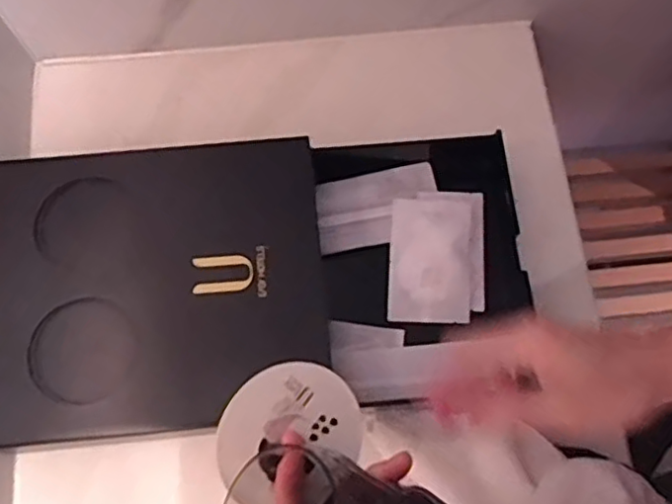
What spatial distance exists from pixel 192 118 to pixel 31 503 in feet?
1.21

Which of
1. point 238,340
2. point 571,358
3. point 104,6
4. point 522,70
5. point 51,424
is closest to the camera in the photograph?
point 571,358

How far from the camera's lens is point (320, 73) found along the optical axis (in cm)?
66.0

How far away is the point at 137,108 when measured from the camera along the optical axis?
0.63 m

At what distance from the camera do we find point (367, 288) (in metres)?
0.55

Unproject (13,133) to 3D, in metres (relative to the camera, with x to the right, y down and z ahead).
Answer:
(-0.295, -0.108, 0.588)

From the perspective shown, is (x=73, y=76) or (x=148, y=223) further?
(x=73, y=76)

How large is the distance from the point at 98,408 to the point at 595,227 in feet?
2.38

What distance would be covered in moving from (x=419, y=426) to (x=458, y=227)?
6.58 inches

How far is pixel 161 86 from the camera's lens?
0.64 m

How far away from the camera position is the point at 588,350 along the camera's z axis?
352 millimetres

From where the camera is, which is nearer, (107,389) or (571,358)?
(571,358)

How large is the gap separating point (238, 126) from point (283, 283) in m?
0.21

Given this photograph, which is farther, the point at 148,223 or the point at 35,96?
the point at 35,96

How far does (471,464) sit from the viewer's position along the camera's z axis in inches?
19.34

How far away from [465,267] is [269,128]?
256 mm

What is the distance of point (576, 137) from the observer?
944mm

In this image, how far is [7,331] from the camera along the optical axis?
0.47 m

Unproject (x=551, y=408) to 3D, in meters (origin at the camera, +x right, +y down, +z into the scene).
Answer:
(0.118, 0.086, 0.354)

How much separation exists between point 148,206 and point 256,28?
0.745 feet

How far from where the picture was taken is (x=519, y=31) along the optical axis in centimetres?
65.0

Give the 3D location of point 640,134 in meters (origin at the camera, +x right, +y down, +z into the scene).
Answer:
(0.434, -0.167, 0.923)

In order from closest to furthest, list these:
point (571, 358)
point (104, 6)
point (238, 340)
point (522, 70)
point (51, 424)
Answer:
point (571, 358) < point (51, 424) < point (238, 340) < point (104, 6) < point (522, 70)
